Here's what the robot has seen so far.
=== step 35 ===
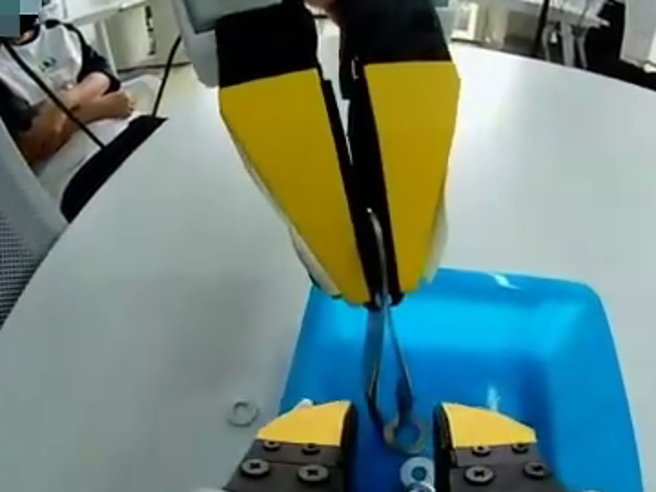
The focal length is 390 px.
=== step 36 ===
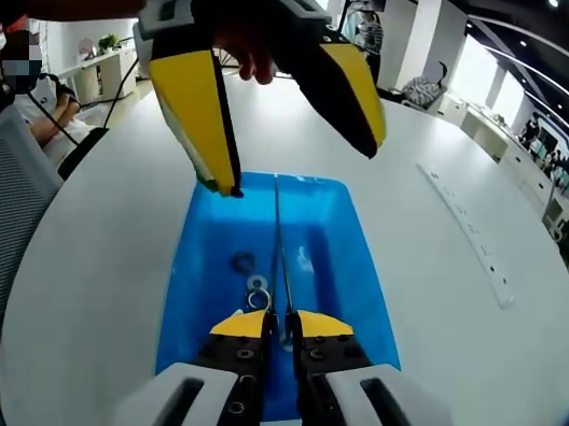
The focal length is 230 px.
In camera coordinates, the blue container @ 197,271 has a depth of 156 mm.
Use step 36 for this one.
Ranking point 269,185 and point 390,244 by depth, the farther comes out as point 390,244.
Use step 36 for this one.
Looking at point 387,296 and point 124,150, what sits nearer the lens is point 387,296.
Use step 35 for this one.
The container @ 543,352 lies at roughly 160 mm from the camera.
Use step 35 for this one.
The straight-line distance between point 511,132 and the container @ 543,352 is 269 mm.
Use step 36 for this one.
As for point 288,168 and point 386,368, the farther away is point 288,168.
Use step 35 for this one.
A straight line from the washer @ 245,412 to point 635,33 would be 4542 mm long.
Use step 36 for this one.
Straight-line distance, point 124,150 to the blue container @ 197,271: 248 mm.
